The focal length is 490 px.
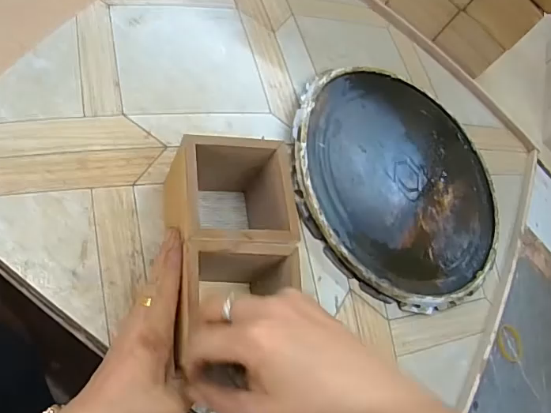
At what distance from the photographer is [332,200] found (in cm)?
49.9

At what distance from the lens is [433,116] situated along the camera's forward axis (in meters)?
0.62

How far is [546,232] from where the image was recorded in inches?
26.76

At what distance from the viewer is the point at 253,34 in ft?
1.87

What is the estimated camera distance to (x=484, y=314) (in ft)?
1.81

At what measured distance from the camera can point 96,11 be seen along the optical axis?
1.644 ft

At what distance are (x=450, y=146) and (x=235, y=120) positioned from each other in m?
0.29

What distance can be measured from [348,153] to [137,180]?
0.23 metres

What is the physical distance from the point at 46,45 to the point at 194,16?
0.18 metres

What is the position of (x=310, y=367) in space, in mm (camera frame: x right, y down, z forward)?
(20, 81, 239)

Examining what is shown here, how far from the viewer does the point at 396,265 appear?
1.662 ft

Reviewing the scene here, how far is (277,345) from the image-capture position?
23.9 centimetres

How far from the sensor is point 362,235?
1.640 ft

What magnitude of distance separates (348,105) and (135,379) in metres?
0.39

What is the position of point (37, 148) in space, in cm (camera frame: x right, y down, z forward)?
(-21.9, -5.8, 41.3)

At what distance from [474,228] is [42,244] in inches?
19.28

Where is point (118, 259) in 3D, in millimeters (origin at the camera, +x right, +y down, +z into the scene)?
(-135, 46, 403)
